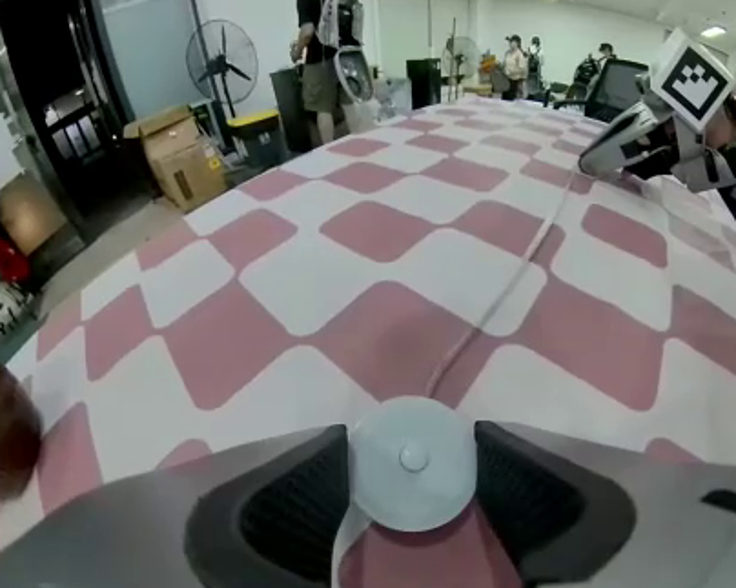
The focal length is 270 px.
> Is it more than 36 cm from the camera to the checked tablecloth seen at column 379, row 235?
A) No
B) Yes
A
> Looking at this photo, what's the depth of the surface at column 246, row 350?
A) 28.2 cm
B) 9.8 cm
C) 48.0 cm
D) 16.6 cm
D
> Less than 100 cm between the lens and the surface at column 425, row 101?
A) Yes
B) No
B
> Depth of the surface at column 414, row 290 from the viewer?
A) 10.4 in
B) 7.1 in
B
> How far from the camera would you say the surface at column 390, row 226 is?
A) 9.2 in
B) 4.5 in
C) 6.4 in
A
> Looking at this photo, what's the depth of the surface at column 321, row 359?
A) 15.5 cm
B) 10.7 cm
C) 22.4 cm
A
